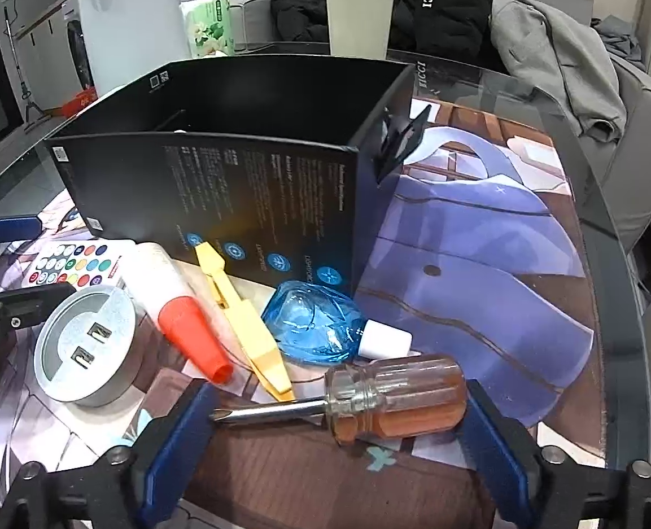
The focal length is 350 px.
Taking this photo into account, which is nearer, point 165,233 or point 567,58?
point 165,233

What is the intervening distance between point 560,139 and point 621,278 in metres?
0.201

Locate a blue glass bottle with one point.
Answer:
[313,324]

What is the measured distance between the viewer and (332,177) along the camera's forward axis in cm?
10.2

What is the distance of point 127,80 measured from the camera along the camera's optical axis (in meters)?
0.346

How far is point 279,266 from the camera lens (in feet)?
0.467

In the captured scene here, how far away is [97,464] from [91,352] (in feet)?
0.224

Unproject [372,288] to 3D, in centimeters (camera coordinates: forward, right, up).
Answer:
(15.3, 2.1, -1.1)

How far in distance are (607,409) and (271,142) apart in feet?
0.566

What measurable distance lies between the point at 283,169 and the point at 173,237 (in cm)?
8.1

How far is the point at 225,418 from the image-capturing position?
0.102 meters

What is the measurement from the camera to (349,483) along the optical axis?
0.097m

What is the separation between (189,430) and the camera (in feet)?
0.276

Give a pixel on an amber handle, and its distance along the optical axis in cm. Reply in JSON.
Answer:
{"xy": [375, 402], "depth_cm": 9.4}

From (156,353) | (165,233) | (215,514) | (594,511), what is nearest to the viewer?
(594,511)

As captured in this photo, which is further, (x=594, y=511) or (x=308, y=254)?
(x=308, y=254)

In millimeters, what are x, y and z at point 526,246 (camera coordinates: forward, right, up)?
(171, 112, 12)

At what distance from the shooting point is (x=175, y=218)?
14.4cm

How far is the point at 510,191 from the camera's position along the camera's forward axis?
0.680 feet
